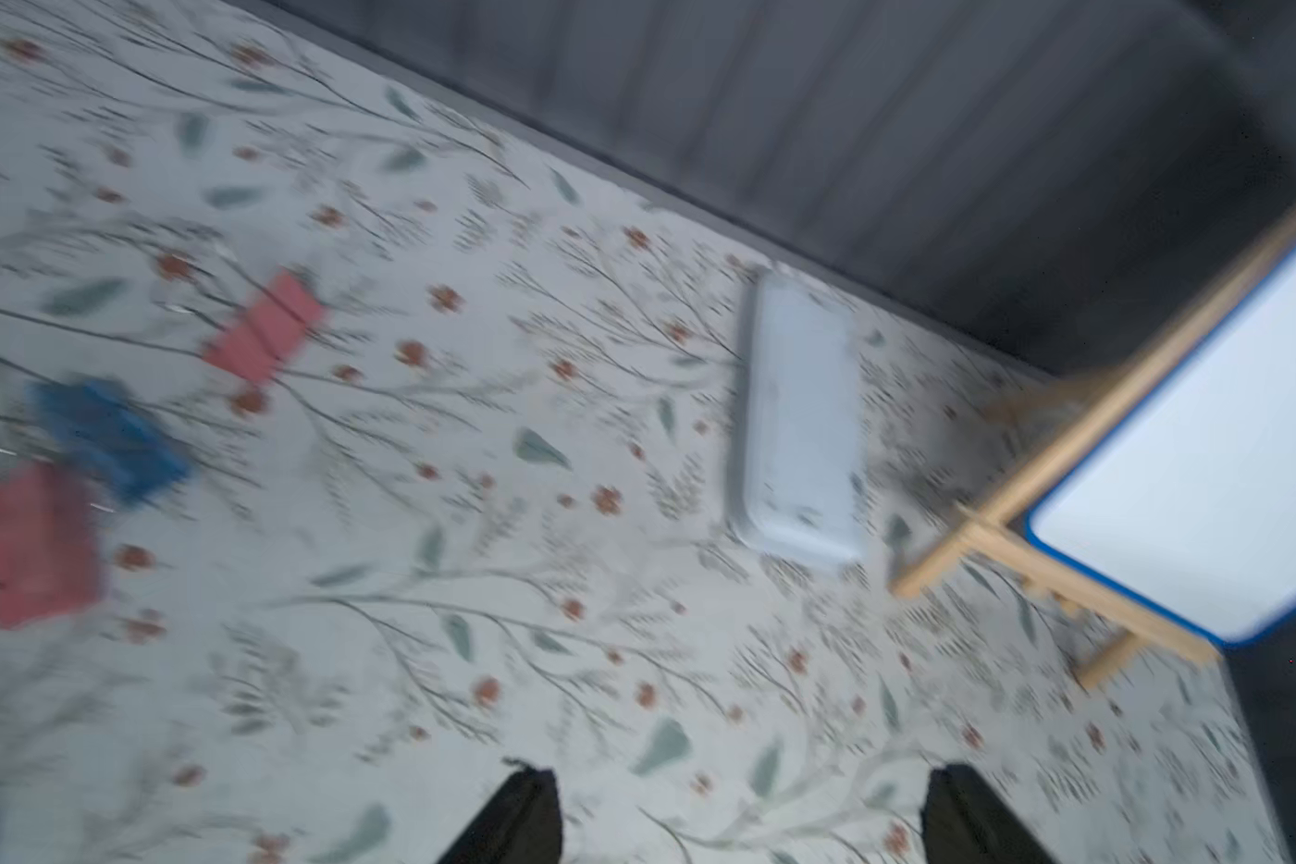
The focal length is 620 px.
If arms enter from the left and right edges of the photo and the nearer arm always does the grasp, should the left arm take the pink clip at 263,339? yes
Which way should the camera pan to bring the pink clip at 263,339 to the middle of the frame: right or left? left
